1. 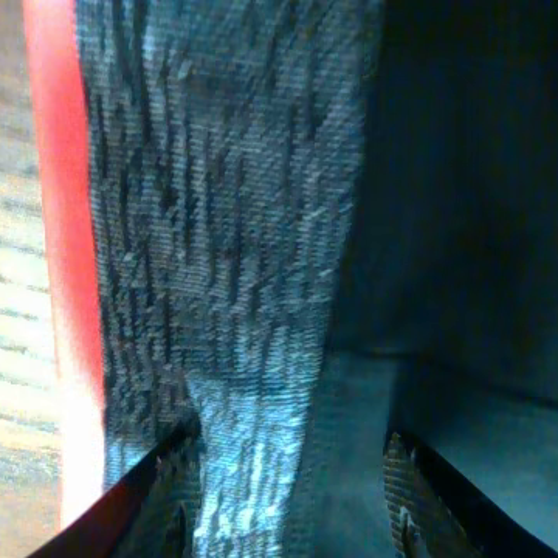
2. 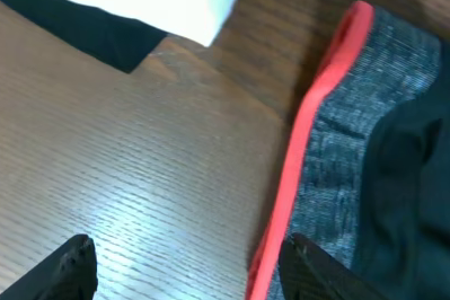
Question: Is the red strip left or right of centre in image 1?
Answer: left

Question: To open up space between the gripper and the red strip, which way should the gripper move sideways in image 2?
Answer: left

